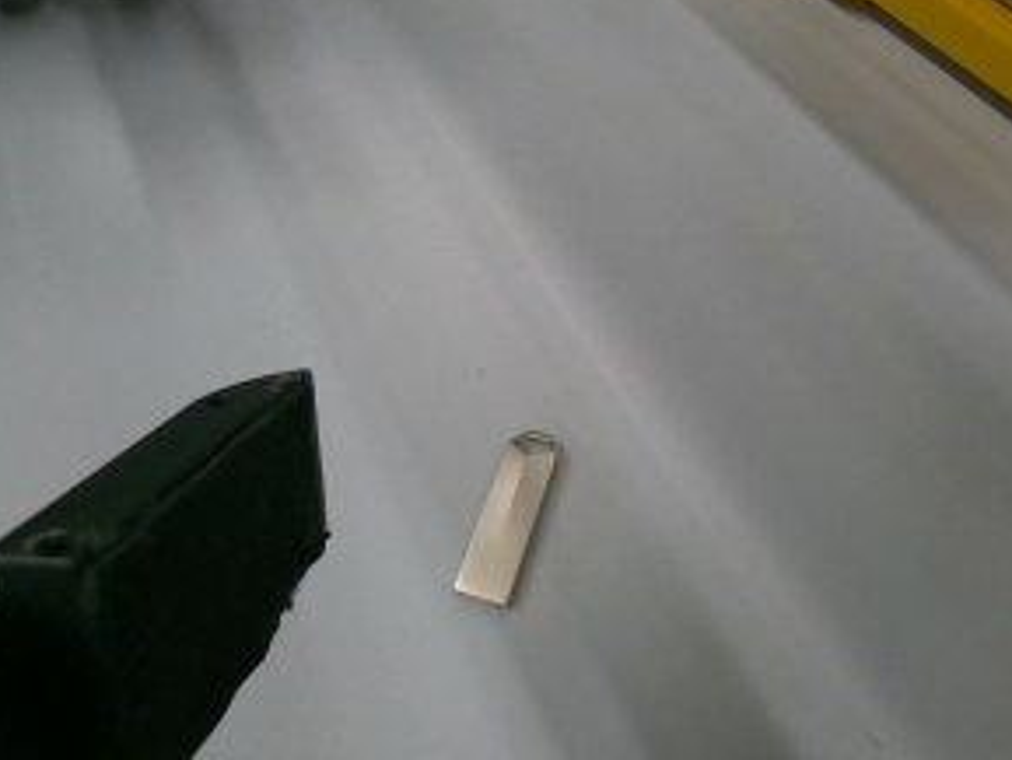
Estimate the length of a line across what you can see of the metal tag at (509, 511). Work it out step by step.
Real span ~ 3.9 cm
Opposite edges: (480, 600), (537, 431)
Span in pixels = sqrt((537 - 480)**2 + (600 - 431)**2) = 178 px
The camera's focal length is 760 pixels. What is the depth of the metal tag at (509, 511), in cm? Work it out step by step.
Depth = focal length * real span / span in pixels = 760 * 3.9 / 178 = 16.7 cm
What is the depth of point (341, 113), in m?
0.246
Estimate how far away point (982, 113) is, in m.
0.215
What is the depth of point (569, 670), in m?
0.152
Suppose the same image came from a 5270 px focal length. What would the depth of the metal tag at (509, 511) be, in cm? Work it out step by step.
Depth = focal length * real span / span in pixels = 5270 * 3.9 / 178 = 115.5 cm
